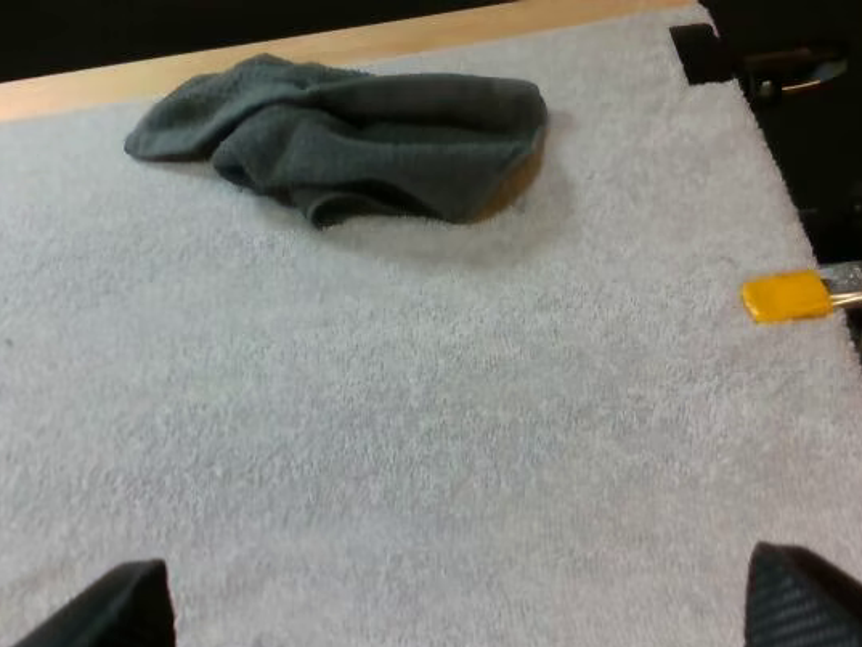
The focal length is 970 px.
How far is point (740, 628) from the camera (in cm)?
32.1
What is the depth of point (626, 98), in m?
0.525
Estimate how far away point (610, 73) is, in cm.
54.4
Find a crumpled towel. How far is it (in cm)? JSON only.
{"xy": [347, 137], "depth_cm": 48.5}
